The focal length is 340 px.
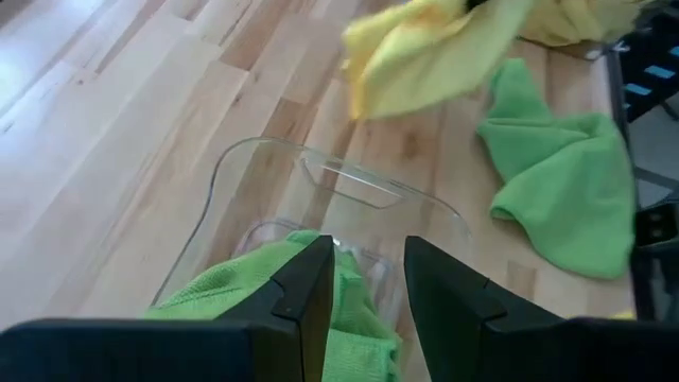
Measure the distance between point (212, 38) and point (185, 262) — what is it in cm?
26.4

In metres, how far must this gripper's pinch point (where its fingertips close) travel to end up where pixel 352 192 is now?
0.231

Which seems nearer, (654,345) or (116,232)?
(654,345)

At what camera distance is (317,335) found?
0.074 metres

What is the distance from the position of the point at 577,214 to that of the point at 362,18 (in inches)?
13.70

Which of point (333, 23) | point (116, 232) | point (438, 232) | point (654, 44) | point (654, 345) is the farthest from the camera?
point (654, 44)

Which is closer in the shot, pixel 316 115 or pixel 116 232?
pixel 116 232

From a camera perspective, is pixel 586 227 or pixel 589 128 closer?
pixel 586 227

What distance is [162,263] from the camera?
28.2 cm

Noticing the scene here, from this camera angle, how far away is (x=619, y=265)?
1.099 ft

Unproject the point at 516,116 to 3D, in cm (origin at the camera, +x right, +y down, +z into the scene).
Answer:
(19.9, -8.9, 39.0)

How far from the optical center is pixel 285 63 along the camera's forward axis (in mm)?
400

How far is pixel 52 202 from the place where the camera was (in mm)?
289

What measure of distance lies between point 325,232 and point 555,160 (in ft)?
0.792

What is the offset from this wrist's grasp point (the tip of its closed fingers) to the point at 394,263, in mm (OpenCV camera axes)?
(37, 45, 205)

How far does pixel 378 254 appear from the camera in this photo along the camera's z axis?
316 millimetres

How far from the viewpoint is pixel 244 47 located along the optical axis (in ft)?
1.311

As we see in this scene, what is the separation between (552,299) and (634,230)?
12.7 centimetres

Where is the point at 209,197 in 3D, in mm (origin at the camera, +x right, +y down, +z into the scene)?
(-121, 4, 313)

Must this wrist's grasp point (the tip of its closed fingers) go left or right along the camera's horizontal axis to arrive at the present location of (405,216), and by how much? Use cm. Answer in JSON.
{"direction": "right", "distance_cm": 5.2}

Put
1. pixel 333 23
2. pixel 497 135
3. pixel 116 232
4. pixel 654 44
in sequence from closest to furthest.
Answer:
pixel 116 232, pixel 497 135, pixel 333 23, pixel 654 44

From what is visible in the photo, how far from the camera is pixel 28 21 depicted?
1.192ft

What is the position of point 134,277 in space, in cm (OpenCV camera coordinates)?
(-16.7, 6.7, 27.4)

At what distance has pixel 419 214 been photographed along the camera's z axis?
1.117ft

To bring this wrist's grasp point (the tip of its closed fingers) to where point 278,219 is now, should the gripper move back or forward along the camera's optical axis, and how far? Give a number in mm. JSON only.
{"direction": "forward", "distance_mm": 206}

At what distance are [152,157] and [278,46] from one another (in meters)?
0.196

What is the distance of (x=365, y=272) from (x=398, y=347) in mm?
108
